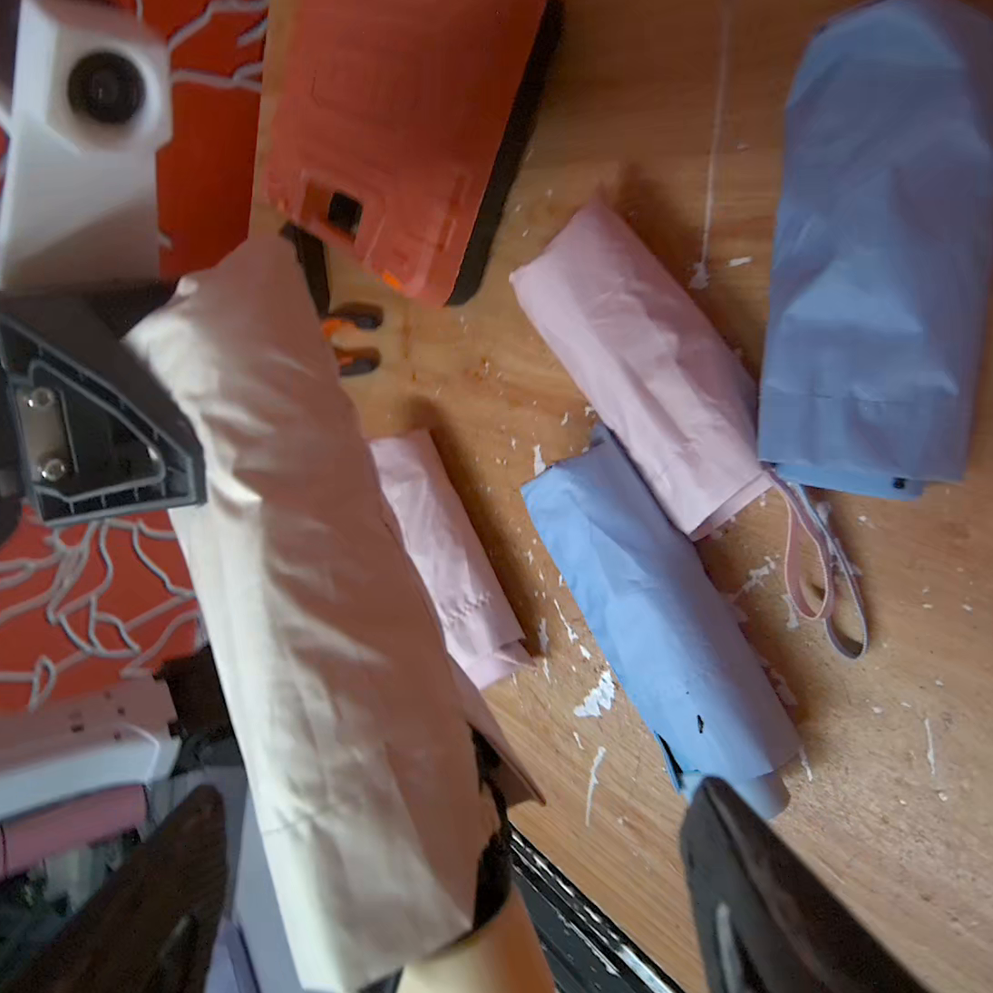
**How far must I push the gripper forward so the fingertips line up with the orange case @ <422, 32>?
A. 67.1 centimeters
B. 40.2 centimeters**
B

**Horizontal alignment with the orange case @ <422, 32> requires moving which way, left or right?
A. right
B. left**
B

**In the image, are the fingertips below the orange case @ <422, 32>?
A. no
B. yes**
B

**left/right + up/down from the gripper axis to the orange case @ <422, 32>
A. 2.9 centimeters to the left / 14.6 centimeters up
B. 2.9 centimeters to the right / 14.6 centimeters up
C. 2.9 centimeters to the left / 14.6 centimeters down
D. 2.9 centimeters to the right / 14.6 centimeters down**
A

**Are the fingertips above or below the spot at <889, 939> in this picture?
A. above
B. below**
A

